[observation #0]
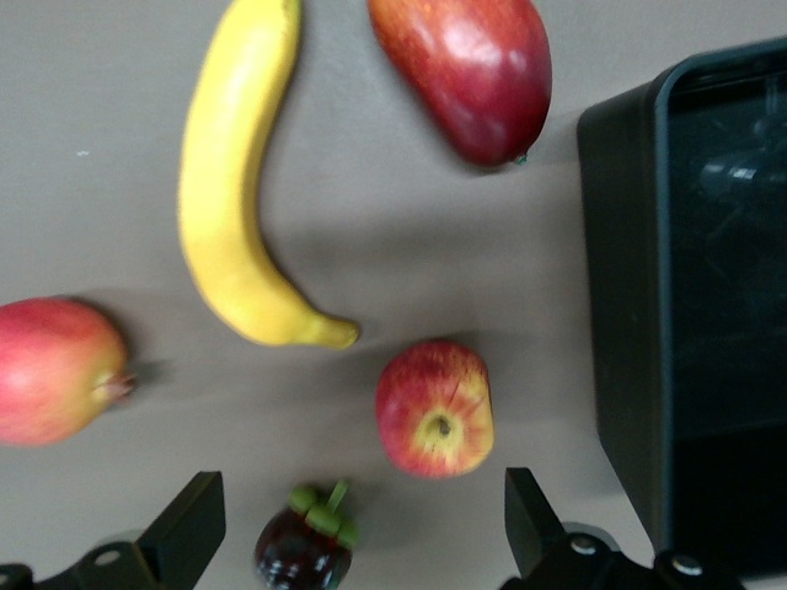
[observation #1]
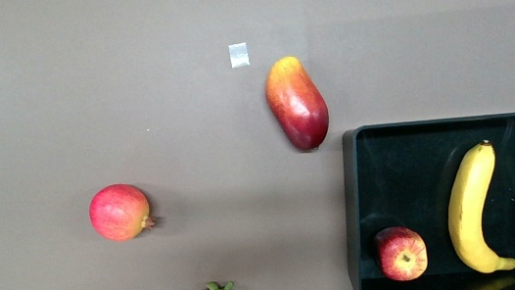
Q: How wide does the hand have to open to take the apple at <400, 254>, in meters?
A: 0.06 meters
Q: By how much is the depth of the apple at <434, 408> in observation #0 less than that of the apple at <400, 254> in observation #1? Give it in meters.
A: 0.25 meters
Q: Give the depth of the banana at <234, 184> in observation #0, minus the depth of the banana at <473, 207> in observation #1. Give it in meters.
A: -0.27 meters
